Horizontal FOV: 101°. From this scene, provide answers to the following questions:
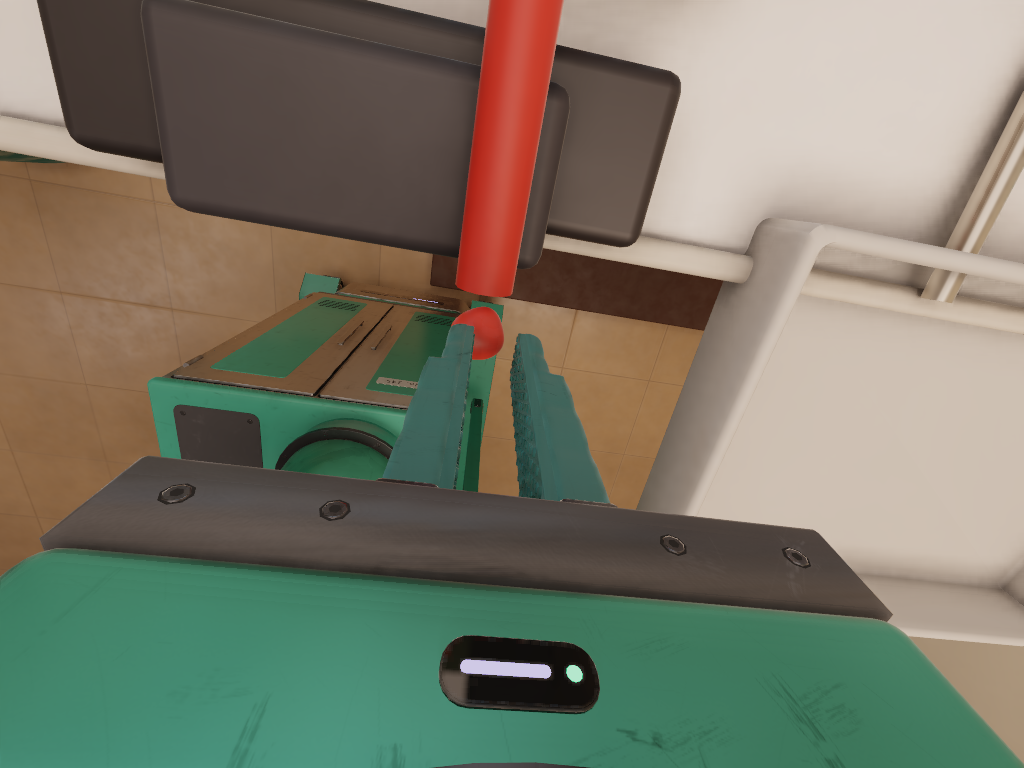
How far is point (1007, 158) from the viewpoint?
275 millimetres

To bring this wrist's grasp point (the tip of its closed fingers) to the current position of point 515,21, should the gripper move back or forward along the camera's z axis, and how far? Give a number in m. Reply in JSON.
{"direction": "back", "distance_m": 0.044}

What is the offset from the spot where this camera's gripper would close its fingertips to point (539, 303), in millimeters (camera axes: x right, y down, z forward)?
(92, -228, 1071)

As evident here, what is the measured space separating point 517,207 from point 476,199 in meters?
0.019

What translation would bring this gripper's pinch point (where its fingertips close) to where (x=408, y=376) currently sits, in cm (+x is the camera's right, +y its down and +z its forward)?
(-15.4, 0.4, 46.1)

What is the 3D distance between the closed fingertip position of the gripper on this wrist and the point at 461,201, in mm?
83

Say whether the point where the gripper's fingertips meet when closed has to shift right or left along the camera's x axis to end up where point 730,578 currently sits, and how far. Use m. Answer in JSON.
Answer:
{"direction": "right", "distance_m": 0.046}

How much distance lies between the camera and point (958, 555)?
18.95 inches

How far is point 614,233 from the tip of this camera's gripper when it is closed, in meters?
0.111

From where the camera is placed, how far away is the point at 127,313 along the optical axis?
1.264 m

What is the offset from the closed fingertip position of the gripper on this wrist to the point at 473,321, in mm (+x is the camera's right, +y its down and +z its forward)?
(-9, -15, -3)

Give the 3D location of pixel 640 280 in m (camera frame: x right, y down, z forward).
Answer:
(0.382, -0.307, 1.257)

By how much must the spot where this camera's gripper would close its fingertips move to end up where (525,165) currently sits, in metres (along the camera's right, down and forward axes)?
(0.015, -0.081, -0.019)

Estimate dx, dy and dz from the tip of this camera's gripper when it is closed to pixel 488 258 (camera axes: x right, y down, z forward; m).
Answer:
(-0.002, -0.044, -0.006)

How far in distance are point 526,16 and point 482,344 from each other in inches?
5.17

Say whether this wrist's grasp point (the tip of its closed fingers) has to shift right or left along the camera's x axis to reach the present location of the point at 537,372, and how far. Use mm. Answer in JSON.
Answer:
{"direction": "right", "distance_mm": 19}

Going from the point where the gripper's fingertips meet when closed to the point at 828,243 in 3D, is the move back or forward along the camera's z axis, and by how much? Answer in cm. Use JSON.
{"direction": "forward", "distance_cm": 5.0}

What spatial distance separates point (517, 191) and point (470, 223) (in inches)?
1.02

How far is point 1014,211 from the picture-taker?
311 mm

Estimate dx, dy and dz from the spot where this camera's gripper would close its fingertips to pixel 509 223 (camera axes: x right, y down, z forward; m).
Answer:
(0.008, -0.059, -0.011)
